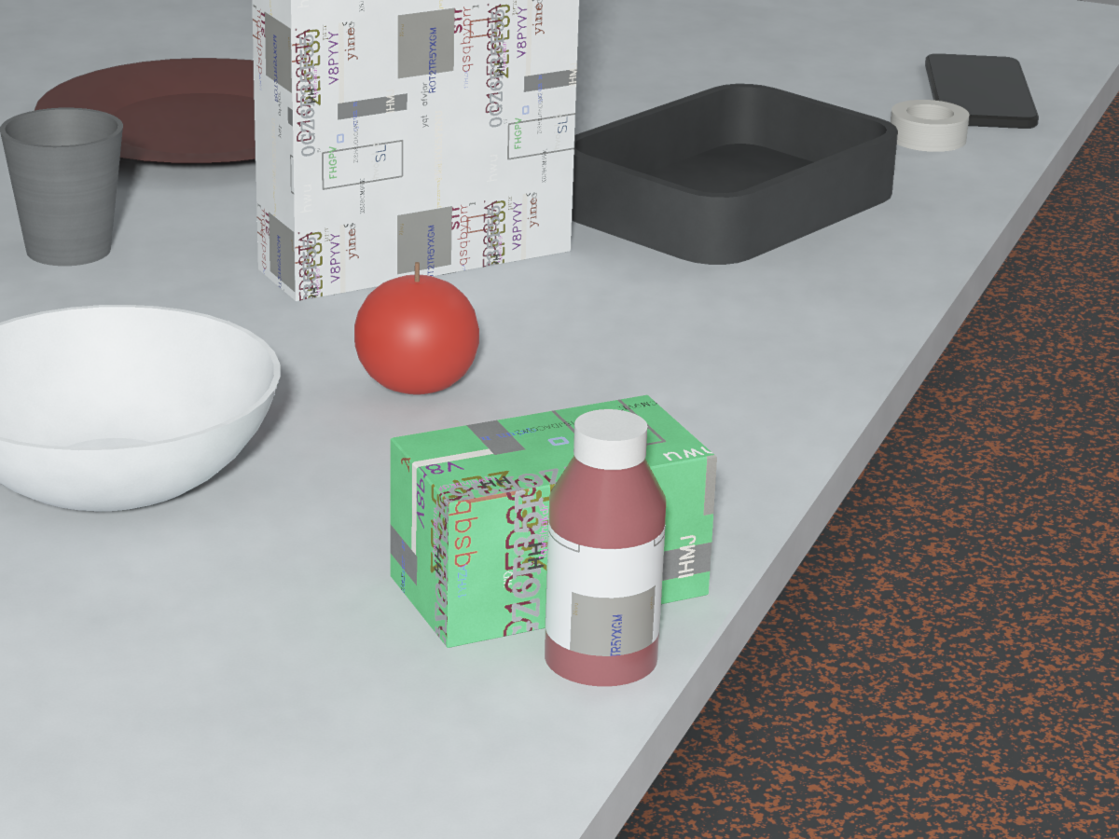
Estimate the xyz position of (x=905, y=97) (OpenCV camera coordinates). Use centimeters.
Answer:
(24.6, -22.9, 179.3)

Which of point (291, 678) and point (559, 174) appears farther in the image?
point (559, 174)

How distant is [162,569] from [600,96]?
72.7 centimetres

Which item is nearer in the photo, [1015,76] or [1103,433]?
[1015,76]

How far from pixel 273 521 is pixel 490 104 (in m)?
0.351

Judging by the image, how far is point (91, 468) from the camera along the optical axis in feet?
3.723

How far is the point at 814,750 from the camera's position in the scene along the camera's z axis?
221.6cm

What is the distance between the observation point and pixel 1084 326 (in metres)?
3.091

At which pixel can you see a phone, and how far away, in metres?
(983,89), 1.790 metres

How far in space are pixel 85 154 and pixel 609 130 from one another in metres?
0.338

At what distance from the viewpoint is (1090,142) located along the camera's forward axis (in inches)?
146.31

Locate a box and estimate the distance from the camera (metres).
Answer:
[501, 515], 1.071 metres

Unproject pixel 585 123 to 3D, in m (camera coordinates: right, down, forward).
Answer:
(0.017, -0.202, 1.721)

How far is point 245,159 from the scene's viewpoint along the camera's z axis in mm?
1592

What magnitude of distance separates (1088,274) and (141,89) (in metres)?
1.795

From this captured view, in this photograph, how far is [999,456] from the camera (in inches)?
108.59

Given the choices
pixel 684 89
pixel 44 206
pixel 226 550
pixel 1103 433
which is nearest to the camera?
pixel 226 550

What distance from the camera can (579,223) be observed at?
1550 millimetres

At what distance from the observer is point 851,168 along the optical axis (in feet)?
5.114
